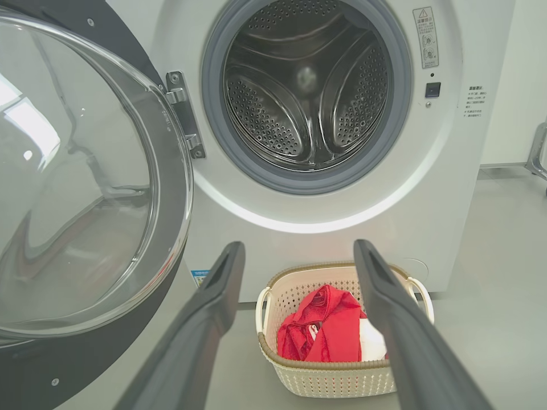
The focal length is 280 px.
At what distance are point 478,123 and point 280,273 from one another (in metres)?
0.43

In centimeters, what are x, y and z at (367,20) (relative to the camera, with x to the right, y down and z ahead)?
(13.5, -26.6, 39.6)

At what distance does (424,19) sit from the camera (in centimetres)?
36.5

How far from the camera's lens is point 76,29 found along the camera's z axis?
27.7 cm

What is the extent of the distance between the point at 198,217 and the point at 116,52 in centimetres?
29.7

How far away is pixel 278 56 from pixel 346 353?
1.699 feet

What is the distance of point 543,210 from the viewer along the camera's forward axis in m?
0.82

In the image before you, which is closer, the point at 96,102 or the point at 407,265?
the point at 96,102

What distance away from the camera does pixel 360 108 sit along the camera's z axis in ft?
1.51

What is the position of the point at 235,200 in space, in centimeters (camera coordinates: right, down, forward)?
(-7.0, -0.7, 52.8)

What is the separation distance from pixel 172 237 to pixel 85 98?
0.547 ft

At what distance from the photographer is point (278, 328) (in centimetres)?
53.0

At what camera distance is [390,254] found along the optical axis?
1.809 ft

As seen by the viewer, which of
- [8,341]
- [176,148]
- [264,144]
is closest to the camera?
[8,341]

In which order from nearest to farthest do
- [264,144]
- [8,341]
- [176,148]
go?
[8,341] → [176,148] → [264,144]

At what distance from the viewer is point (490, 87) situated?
1.251ft

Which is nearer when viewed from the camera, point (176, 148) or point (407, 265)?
point (176, 148)

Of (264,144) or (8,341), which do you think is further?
(264,144)

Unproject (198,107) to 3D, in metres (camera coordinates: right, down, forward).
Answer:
(-0.118, -0.154, 0.460)

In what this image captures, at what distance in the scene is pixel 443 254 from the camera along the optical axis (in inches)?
20.99

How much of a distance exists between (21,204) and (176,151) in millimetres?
150

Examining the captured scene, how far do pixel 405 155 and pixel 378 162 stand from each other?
46 mm

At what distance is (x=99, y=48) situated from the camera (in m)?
0.27
